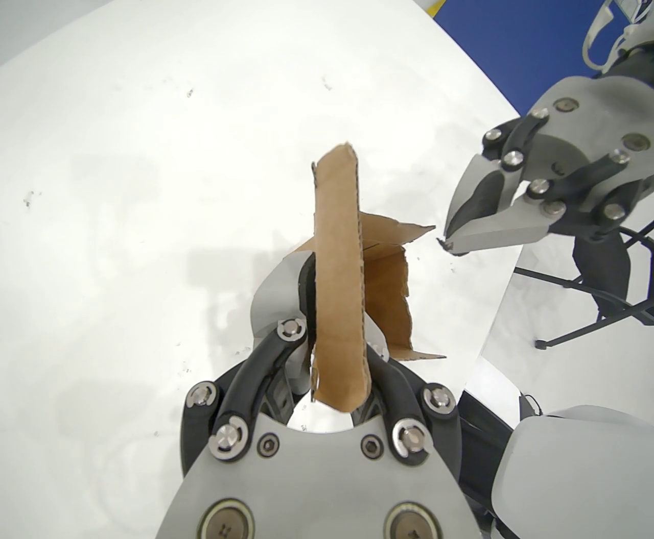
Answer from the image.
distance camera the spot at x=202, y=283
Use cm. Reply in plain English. The spot at x=202, y=283 lies at roughly 21.8 cm from the camera.
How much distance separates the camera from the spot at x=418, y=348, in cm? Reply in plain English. From where the picture was taken, the spot at x=418, y=348 is about 27.7 cm away.
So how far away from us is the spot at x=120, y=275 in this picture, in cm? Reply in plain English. The spot at x=120, y=275 lies at roughly 19.8 cm from the camera.
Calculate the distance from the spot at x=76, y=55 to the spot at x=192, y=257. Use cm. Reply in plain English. Straight-line distance, the spot at x=76, y=55 to the spot at x=192, y=257: 23.6 cm.
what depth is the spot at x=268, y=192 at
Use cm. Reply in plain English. The range from the camera to the spot at x=268, y=192 is 25.1 cm.
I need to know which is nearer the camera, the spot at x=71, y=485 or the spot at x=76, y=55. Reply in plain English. Between the spot at x=71, y=485 and the spot at x=76, y=55, the one more in the foreground is the spot at x=71, y=485.
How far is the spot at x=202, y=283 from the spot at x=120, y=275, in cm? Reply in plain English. The actual distance between the spot at x=202, y=283 and the spot at x=120, y=275 is close to 6.5 cm.
